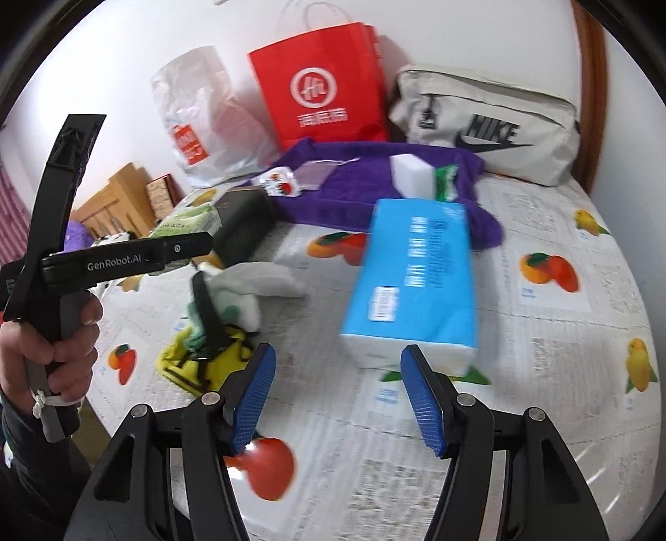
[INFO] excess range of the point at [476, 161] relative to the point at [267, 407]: 13.6 cm.
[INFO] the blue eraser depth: Blue eraser not found.
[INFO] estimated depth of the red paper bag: 36.3 cm.
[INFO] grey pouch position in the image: [491, 125]
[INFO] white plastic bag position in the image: [199, 120]
